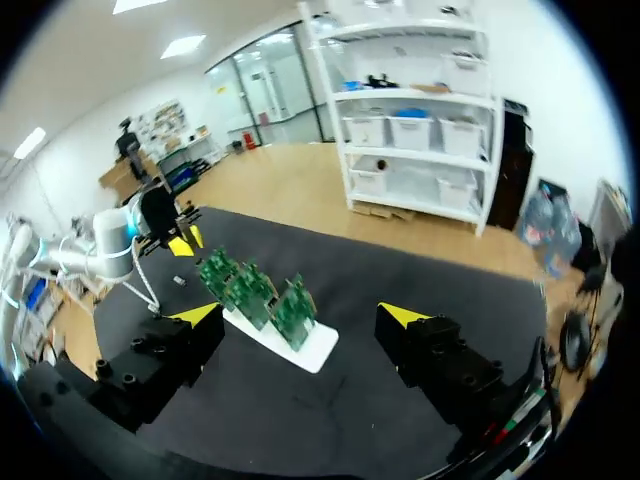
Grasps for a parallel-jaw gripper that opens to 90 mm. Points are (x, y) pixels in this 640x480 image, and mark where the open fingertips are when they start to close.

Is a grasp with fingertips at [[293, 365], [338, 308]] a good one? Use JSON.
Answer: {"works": false, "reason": "misses"}

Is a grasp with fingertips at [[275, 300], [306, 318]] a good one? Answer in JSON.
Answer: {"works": true}

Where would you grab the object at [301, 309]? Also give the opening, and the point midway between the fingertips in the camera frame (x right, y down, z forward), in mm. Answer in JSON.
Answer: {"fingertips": [[267, 330], [309, 282]], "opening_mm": 81, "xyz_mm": [-21, 87, 240]}

